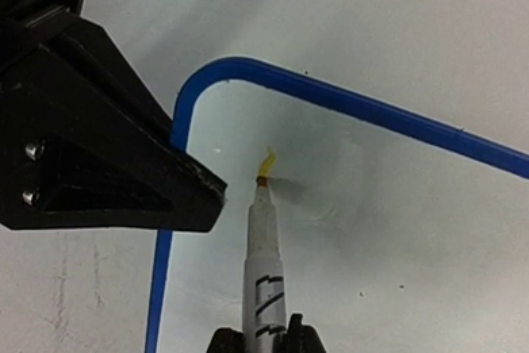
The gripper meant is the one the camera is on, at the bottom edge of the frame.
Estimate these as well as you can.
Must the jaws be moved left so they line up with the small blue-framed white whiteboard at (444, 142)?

No

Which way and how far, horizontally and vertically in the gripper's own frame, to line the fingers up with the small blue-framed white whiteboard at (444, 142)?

Go 4.9 cm right and 2.4 cm up.

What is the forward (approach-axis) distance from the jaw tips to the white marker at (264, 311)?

0.6 cm ahead.

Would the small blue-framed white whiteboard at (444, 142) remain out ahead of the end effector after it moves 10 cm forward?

No

